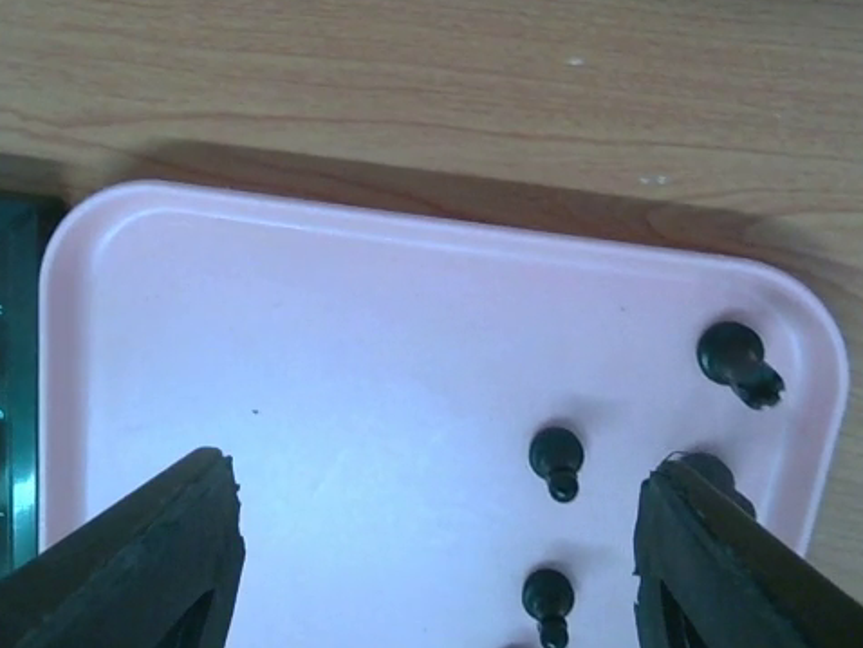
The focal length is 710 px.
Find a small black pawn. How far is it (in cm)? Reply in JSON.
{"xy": [556, 450], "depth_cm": 20.0}
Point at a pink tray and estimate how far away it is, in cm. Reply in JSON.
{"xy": [376, 360], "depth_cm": 20.5}
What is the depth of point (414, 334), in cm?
20.3
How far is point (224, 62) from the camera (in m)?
0.19
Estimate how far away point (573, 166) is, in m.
0.19
